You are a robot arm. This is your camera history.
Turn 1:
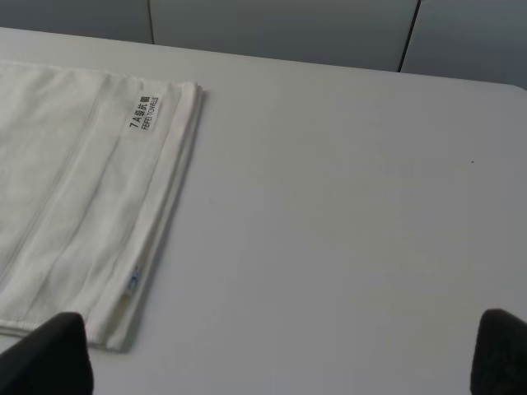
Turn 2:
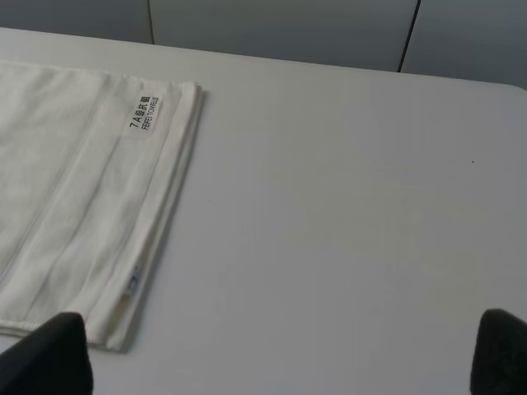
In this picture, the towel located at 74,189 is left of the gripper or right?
left
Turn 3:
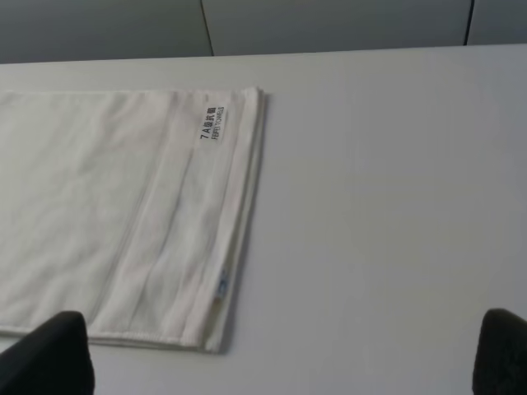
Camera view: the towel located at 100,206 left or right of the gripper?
left
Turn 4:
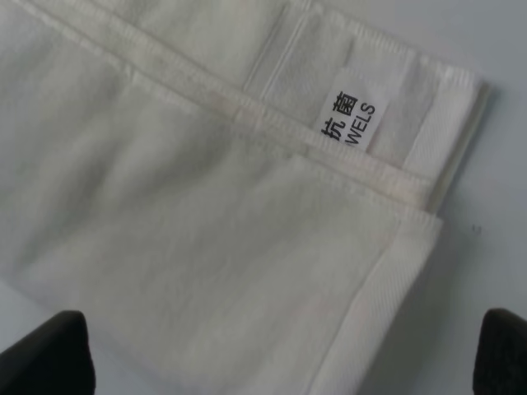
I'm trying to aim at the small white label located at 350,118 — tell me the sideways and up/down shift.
41 millimetres right; 16 millimetres up
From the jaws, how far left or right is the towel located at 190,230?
41 millimetres left
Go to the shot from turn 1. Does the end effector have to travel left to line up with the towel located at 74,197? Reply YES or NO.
YES
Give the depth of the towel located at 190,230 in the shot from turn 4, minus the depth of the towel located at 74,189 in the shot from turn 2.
-224 millimetres
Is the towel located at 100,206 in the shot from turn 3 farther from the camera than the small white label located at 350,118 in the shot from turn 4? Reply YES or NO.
YES
